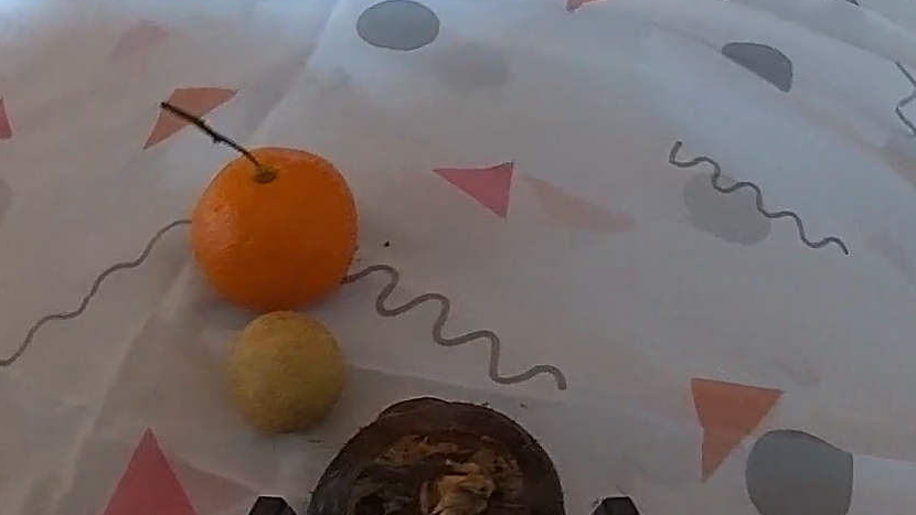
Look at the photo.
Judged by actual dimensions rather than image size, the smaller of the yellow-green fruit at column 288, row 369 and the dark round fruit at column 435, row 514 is the yellow-green fruit.
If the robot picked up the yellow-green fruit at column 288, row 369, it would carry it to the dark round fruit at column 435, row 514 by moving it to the right in the frame.
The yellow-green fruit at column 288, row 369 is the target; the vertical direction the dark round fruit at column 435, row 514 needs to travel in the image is up.
